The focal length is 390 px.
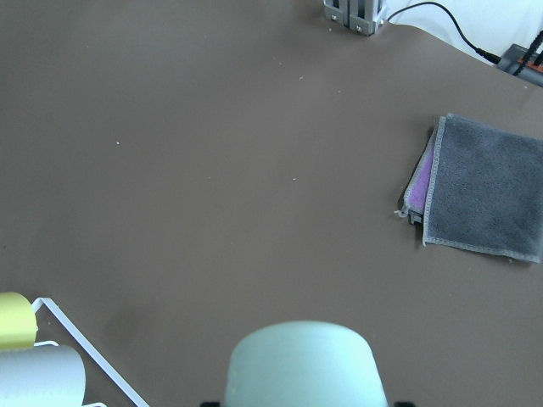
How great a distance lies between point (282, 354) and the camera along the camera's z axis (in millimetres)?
125

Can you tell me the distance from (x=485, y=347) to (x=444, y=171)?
16.9cm

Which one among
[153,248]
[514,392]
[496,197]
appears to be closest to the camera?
[514,392]

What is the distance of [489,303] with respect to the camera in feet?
1.199

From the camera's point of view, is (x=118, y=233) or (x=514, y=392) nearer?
(x=514, y=392)

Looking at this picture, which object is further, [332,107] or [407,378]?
[332,107]

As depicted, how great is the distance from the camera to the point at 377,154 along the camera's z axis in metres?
0.423

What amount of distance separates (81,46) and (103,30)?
0.038m

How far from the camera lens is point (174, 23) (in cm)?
52.3

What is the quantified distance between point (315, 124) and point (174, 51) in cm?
21.7

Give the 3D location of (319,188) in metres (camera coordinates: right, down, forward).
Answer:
(0.051, -0.015, 0.425)

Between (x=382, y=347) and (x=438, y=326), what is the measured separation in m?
0.056

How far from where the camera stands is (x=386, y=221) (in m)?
0.403

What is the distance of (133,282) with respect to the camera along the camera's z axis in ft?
1.436

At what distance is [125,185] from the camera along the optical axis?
47.3 centimetres

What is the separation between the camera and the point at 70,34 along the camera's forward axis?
0.555 m

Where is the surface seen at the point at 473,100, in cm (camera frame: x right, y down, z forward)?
(21.3, -10.8, 41.7)

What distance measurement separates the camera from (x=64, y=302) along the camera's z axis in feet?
1.470

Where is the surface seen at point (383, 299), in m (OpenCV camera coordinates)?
(0.109, 0.095, 0.383)

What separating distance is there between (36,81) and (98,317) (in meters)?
0.344

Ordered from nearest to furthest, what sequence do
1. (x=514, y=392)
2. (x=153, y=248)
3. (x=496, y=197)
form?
1. (x=514, y=392)
2. (x=496, y=197)
3. (x=153, y=248)

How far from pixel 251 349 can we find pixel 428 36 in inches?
17.08

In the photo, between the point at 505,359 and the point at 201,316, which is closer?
the point at 505,359
